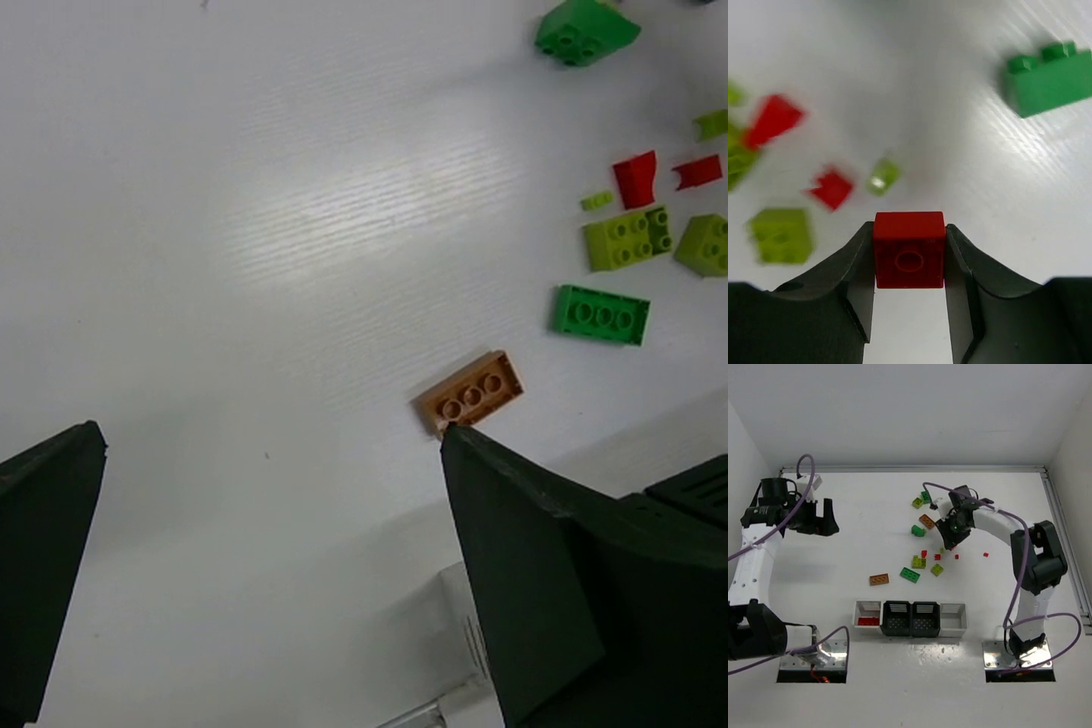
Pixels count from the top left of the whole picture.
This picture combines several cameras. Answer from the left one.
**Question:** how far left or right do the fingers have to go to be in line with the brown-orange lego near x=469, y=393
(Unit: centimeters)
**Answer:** 11.8 to the right

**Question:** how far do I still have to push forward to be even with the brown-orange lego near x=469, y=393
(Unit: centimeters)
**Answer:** 14.8

